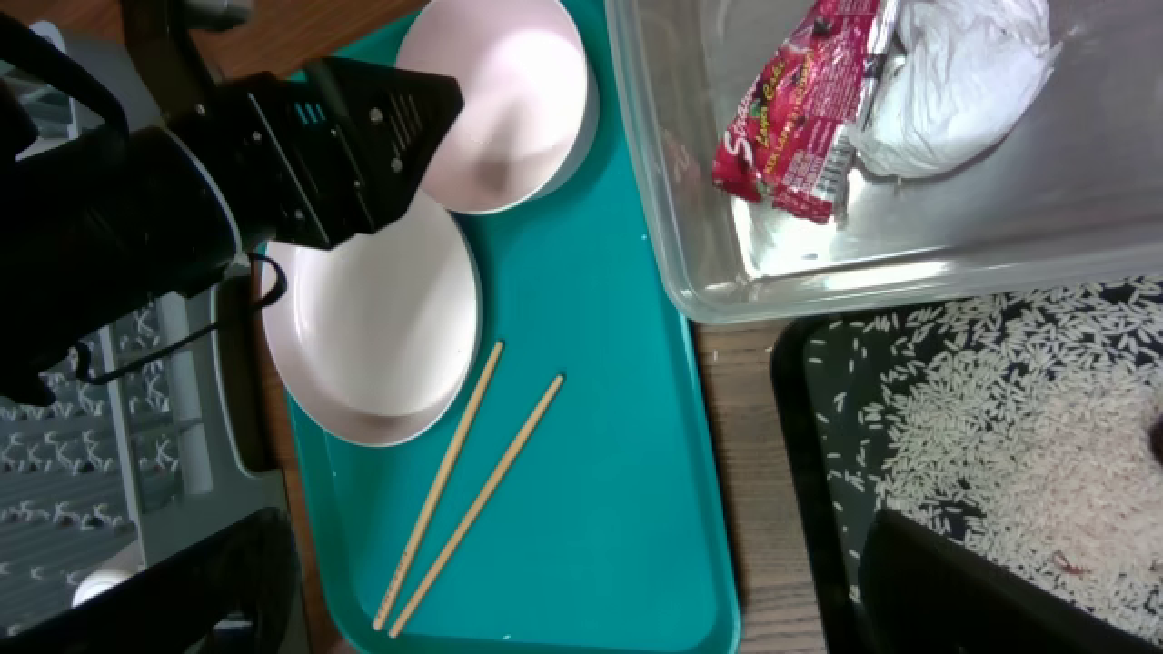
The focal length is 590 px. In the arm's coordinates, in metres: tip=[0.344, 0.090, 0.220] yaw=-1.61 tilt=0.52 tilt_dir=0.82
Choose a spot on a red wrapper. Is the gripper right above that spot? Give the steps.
Red wrapper: at (785, 153)
Spot straight below the gripper: (756, 354)
Error right in the image: about 0.012 m
Error up in the image: about 0.096 m
Image right, in the arm's axes = (cos(yaw), sin(yaw)) = (cos(-1.61), sin(-1.61)) = (-0.039, -0.999)
Image up, in the arm's axes = (-sin(yaw), cos(yaw)) = (0.999, -0.039)
Move = error right * image right + error up * image up = 0.012 * (-0.039, -0.999) + 0.096 * (0.999, -0.039) = (0.095, -0.016) m
Goal = tip + move = (0.344, 0.090) + (0.095, -0.016) = (0.439, 0.074) m
Distance to move = sqrt(0.095^2 + (-0.016)^2) = 0.096 m
Lined up (within 0.02 m)? 0.096 >= 0.02, so no
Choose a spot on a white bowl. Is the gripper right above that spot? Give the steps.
White bowl: at (502, 44)
Spot straight below the gripper: (756, 354)
Error right in the image: about -0.144 m
Error up in the image: about 0.170 m
Image right, in the arm's axes = (cos(yaw), sin(yaw)) = (cos(-1.61), sin(-1.61)) = (-0.039, -0.999)
Image up, in the arm's axes = (-sin(yaw), cos(yaw)) = (0.999, -0.039)
Move = error right * image right + error up * image up = -0.144 * (-0.039, -0.999) + 0.170 * (0.999, -0.039) = (0.175, 0.137) m
Goal = tip + move = (0.344, 0.090) + (0.175, 0.137) = (0.519, 0.227) m
Distance to move = sqrt(0.175^2 + 0.137^2) = 0.222 m
Lined up (within 0.02 m)? 0.222 >= 0.02, so no
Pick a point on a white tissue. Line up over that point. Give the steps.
White tissue: at (954, 99)
Spot straight below the gripper: (756, 354)
Error right in the image: about 0.075 m
Error up in the image: about 0.108 m
Image right, in the arm's axes = (cos(yaw), sin(yaw)) = (cos(-1.61), sin(-1.61)) = (-0.039, -0.999)
Image up, in the arm's axes = (-sin(yaw), cos(yaw)) = (0.999, -0.039)
Move = error right * image right + error up * image up = 0.075 * (-0.039, -0.999) + 0.108 * (0.999, -0.039) = (0.105, -0.079) m
Goal = tip + move = (0.344, 0.090) + (0.105, -0.079) = (0.449, 0.011) m
Distance to move = sqrt(0.105^2 + (-0.079)^2) = 0.131 m
Lined up already (within 0.02 m)? 0.131 >= 0.02, so no
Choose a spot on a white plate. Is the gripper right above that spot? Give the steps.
White plate: at (373, 324)
Spot straight below the gripper: (756, 354)
Error right in the image: about -0.256 m
Error up in the image: about 0.005 m
Image right, in the arm's axes = (cos(yaw), sin(yaw)) = (cos(-1.61), sin(-1.61)) = (-0.039, -0.999)
Image up, in the arm's axes = (-sin(yaw), cos(yaw)) = (0.999, -0.039)
Move = error right * image right + error up * image up = -0.256 * (-0.039, -0.999) + 0.005 * (0.999, -0.039) = (0.015, 0.256) m
Goal = tip + move = (0.344, 0.090) + (0.015, 0.256) = (0.359, 0.346) m
Distance to move = sqrt(0.015^2 + 0.256^2) = 0.256 m
Lined up (within 0.02 m)? 0.256 >= 0.02, so no
